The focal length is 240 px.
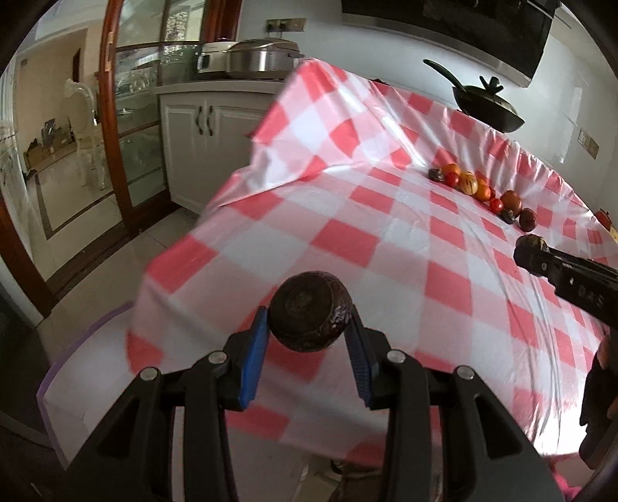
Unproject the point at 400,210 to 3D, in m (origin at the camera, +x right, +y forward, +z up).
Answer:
(0.124, 0.301, 0.059)

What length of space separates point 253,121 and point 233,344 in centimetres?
81.4

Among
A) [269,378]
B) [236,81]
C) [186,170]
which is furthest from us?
[186,170]

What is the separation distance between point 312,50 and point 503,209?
118.3cm

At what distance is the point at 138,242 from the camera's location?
3.685ft

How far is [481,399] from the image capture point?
5.0cm

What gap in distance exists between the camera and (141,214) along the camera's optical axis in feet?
3.928

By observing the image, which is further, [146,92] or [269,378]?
[146,92]

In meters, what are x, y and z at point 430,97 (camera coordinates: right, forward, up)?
(0.578, 0.838, 0.748)

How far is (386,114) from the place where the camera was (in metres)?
0.429

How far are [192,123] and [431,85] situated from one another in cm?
111.8

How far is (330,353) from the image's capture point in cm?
14.2

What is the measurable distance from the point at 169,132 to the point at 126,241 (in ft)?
2.257

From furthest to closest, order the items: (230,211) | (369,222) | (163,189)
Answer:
(163,189), (369,222), (230,211)

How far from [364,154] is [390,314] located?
0.322 metres

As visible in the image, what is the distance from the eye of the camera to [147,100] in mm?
893

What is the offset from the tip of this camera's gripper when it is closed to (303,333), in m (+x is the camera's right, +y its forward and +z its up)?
(-0.002, -0.030, 0.000)

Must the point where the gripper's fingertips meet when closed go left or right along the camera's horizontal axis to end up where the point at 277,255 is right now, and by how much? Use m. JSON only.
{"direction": "left", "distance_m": 0.026}

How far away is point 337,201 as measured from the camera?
0.287 metres

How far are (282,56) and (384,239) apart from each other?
100.8cm

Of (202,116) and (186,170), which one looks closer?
(202,116)

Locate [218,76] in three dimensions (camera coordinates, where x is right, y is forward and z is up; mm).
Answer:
(-453, 884, 893)

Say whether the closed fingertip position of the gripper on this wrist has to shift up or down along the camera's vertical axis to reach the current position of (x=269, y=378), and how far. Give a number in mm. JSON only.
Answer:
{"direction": "down", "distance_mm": 38}

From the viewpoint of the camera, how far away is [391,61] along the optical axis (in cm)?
80.6

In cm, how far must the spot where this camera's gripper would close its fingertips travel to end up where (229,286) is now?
7.0

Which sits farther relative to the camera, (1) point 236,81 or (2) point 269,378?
(1) point 236,81

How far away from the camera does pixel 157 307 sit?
0.496 ft
